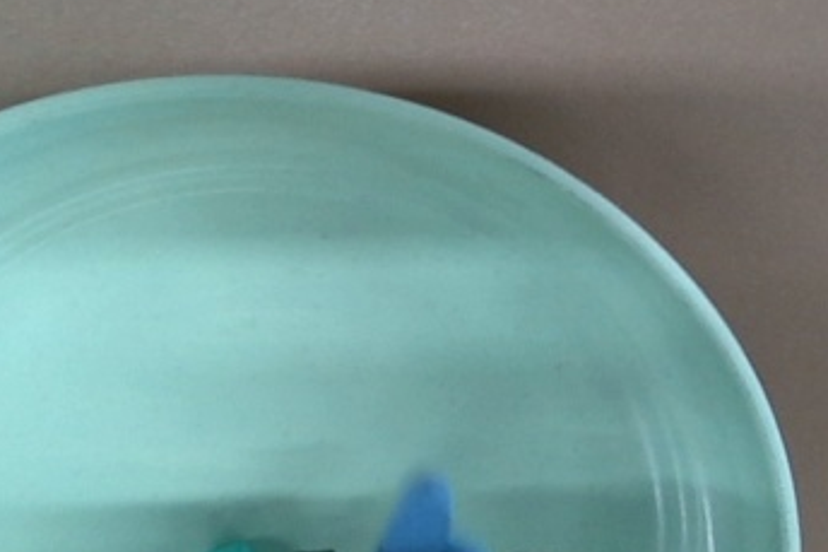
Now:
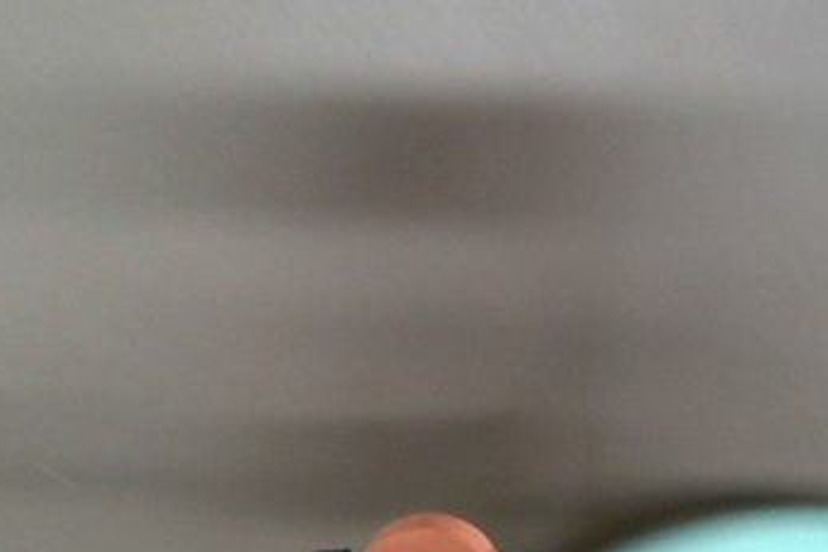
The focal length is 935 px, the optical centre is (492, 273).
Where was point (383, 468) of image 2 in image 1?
out of view
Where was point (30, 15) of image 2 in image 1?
out of view
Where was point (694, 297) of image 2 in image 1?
out of view
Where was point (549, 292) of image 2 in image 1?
out of view
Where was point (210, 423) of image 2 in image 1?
out of view
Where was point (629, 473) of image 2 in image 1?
out of view
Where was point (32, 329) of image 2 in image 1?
out of view
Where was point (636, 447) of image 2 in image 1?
out of view
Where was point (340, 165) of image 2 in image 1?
out of view
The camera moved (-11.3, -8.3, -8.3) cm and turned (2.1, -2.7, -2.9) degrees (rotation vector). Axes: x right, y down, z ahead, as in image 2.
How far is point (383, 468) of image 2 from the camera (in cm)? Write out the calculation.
In image 1: out of view, so can't triangulate
Estimated depth ≈ 24.7 cm
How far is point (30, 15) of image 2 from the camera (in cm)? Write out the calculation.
In image 1: out of view, so can't triangulate
Estimated depth ≈ 21.8 cm
